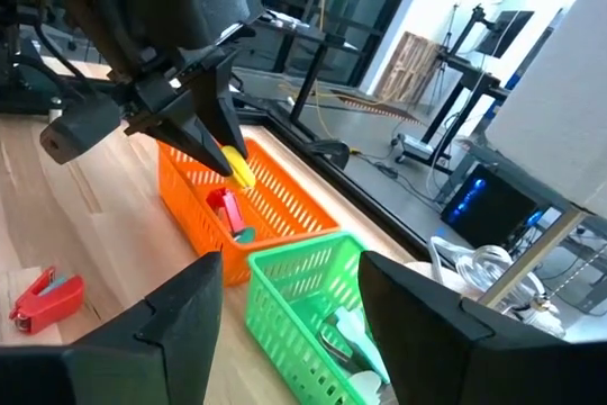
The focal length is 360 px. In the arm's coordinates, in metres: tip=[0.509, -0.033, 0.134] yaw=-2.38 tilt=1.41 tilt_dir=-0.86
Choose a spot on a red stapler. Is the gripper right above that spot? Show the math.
Red stapler: pixel (47, 298)
Spot straight below the gripper: below the image
Offset right in the image ≈ -0.106 m
Offset up in the image ≈ 0.067 m
Image right, in the arm's axes = (cos(yaw), sin(yaw)) = (cos(-2.38), sin(-2.38)) = (-0.724, -0.690)
Image up, in the arm's axes = (-sin(yaw), cos(yaw)) = (0.690, -0.724)
Move = offset right × image right + offset up × image up = -0.106 × (-0.724, -0.690) + 0.067 × (0.690, -0.724) = (0.123, 0.025) m
New position = tip + move = (0.509, -0.033) + (0.123, 0.025) = (0.632, -0.008) m
Length of the move = √(0.123² + 0.025²) = 0.126 m
Lined up (within 0.02 m)? 0.126 ≥ 0.02, so no
